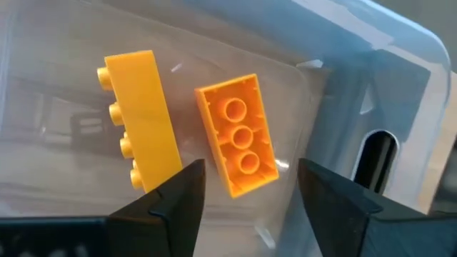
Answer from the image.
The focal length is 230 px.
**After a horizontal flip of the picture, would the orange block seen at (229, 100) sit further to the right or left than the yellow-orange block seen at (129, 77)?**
Left

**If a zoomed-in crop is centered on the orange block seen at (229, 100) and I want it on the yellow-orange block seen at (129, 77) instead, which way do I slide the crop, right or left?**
Left

